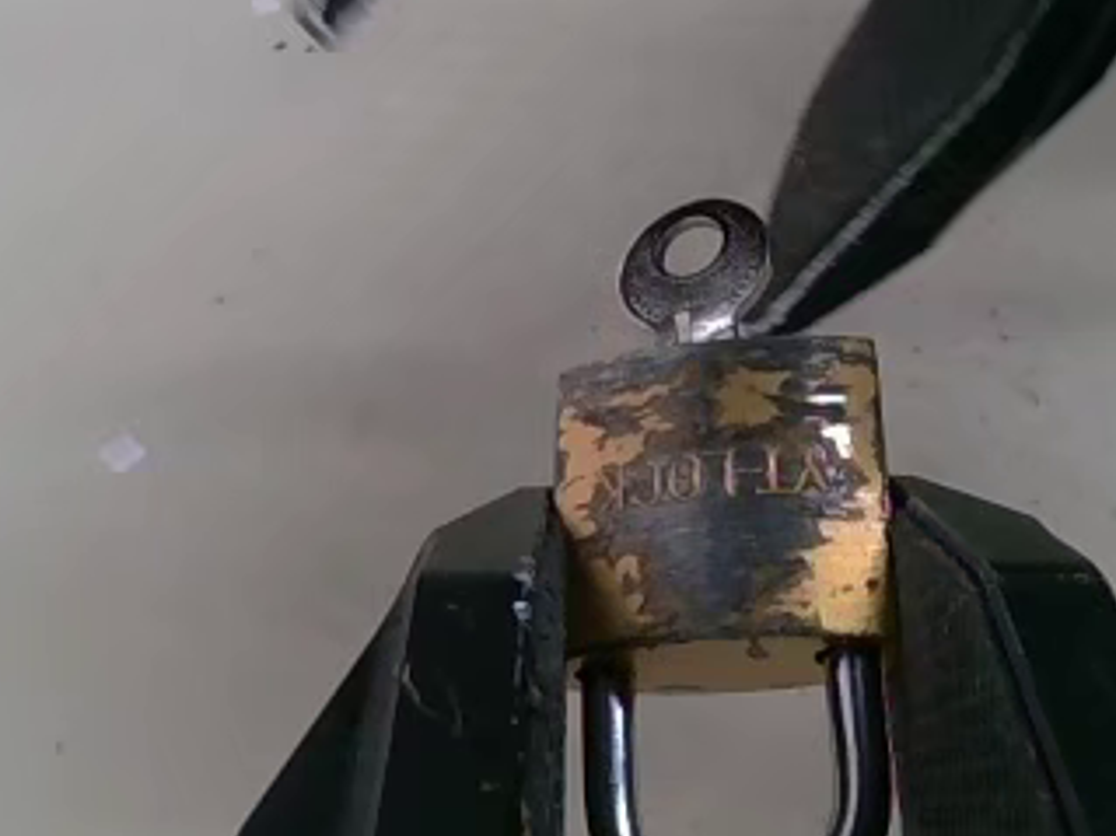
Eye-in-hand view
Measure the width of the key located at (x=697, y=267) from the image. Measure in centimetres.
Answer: 1.1 cm
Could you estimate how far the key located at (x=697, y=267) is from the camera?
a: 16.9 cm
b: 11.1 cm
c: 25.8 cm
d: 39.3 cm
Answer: b
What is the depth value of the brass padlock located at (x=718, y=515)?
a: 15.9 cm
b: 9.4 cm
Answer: b
